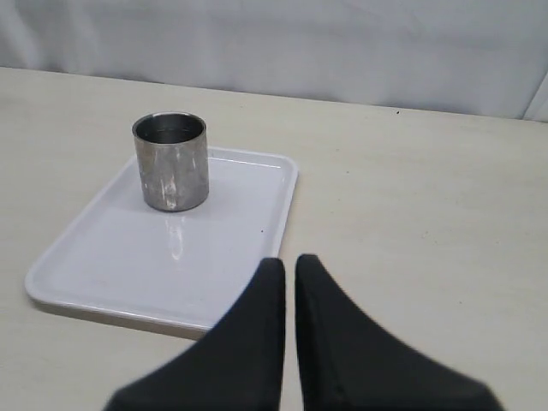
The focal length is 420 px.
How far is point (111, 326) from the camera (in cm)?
31.5
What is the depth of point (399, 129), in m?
0.625
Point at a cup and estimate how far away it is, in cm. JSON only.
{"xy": [172, 151], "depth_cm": 39.3}
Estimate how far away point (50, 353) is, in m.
0.295
